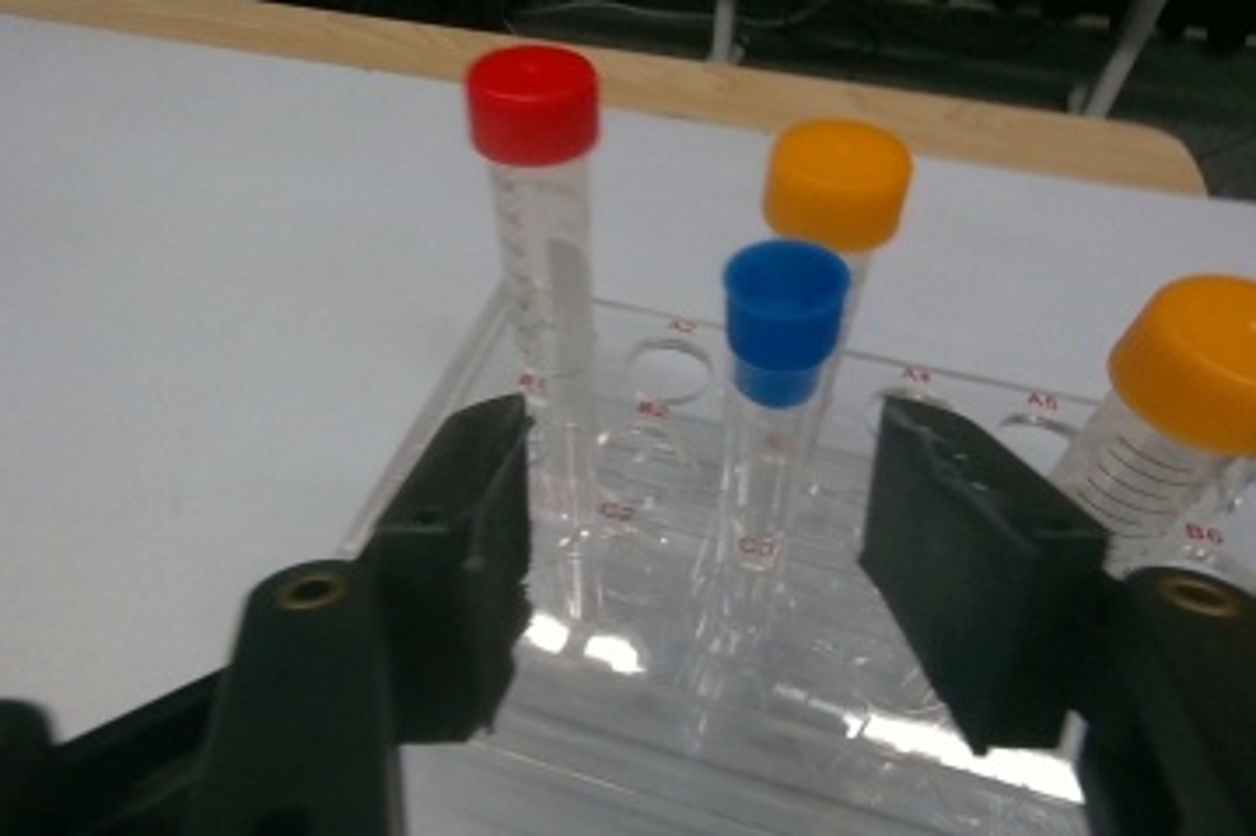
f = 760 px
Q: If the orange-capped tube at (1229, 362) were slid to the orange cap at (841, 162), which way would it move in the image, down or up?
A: Up.
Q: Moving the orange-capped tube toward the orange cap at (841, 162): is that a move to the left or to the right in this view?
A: Left.
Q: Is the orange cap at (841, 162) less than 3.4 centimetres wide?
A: Yes.
